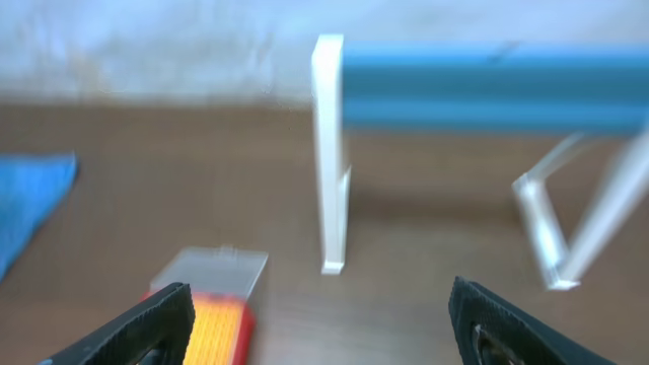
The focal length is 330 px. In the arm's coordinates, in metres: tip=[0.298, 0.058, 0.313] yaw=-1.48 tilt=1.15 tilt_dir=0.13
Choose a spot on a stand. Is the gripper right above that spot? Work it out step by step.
Stand: at (466, 85)
Where the gripper would land: below the image
Error right in the image ≈ 0.105 m
Error up in the image ≈ 0.193 m
Image right, in the arm's axes = (cos(yaw), sin(yaw)) = (cos(-1.48), sin(-1.48)) = (0.091, -0.996)
Image up, in the arm's axes = (-sin(yaw), cos(yaw)) = (0.996, 0.091)
Move = error right × image right + error up × image up = 0.105 × (0.091, -0.996) + 0.193 × (0.996, 0.091) = (0.202, -0.087) m
Goal = tip + move = (0.298, 0.058) + (0.202, -0.087) = (0.500, -0.029) m
Distance to move = √(0.202² + (-0.087)²) = 0.220 m
Lined up (within 0.02 m)? 0.220 ≥ 0.02, so no
